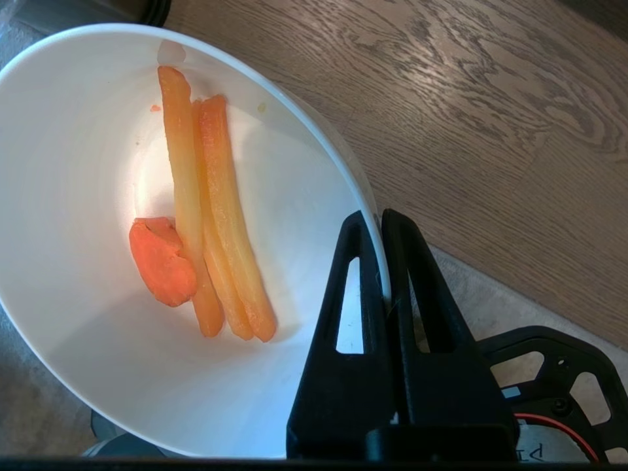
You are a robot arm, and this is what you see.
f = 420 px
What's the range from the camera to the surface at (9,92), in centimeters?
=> 11.0 cm
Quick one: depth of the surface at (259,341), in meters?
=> 0.160 m
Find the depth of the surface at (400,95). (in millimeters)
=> 689 mm
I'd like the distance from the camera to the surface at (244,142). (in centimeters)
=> 13.9 cm
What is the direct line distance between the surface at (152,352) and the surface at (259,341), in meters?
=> 0.038 m
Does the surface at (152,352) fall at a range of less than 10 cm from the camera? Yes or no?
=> No
